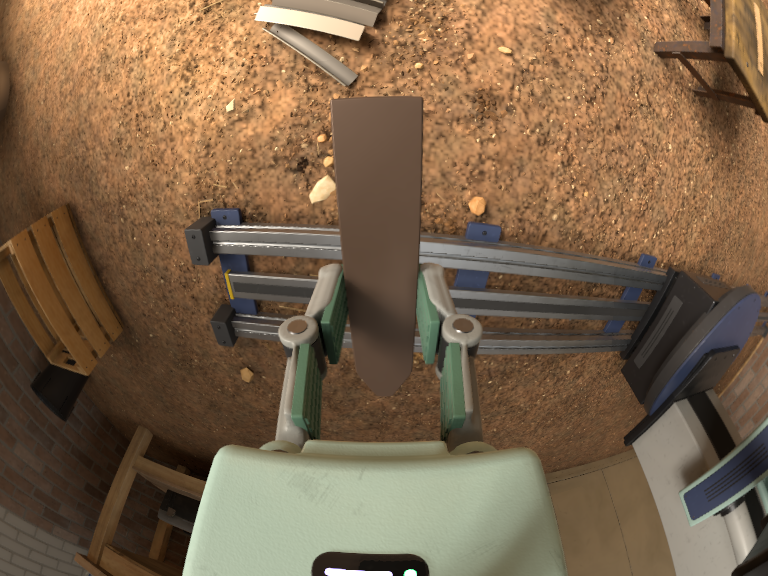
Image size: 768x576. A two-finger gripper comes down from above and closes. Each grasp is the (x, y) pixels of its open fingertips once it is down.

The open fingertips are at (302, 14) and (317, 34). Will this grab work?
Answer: No

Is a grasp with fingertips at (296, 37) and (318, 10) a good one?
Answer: Yes

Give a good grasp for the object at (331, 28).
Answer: [[304, 37], [315, 11]]

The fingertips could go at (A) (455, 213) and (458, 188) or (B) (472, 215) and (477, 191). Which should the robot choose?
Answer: B

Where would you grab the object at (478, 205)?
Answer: [[468, 191], [477, 217]]

